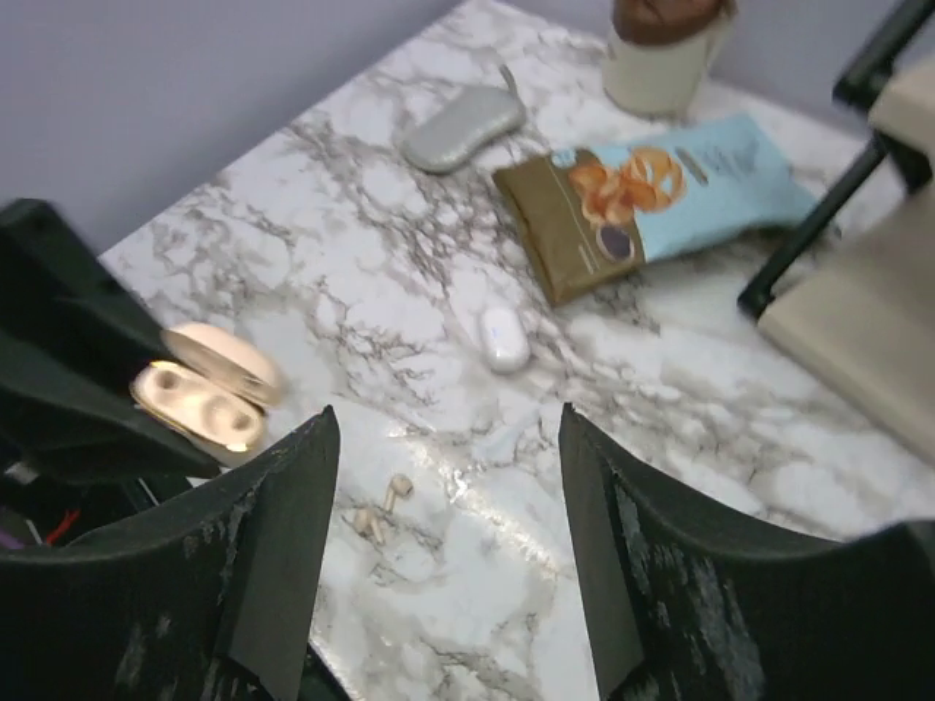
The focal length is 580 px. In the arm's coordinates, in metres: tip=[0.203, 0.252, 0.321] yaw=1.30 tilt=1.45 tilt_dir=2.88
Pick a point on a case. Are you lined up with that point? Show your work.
Case: at (197, 399)
Spot straight below the gripper: (521, 615)
Offset right in the picture ≈ -0.110 m
Offset up in the picture ≈ 0.045 m
Picture right, in the arm's axes = (cos(yaw), sin(yaw)) = (cos(1.30), sin(1.30)) = (0.267, 0.964)
Picture up, in the arm's axes = (-sin(yaw), cos(yaw)) = (-0.964, 0.267)
Move = offset right × picture right + offset up × picture up = -0.110 × (0.267, 0.964) + 0.045 × (-0.964, 0.267) = (-0.073, -0.094) m
New position = tip + move = (0.203, 0.252) + (-0.073, -0.094) = (0.130, 0.158) m
Distance to move = √((-0.073)² + (-0.094)²) = 0.119 m
Lined up (within 0.02 m)? 0.119 ≥ 0.02, so no
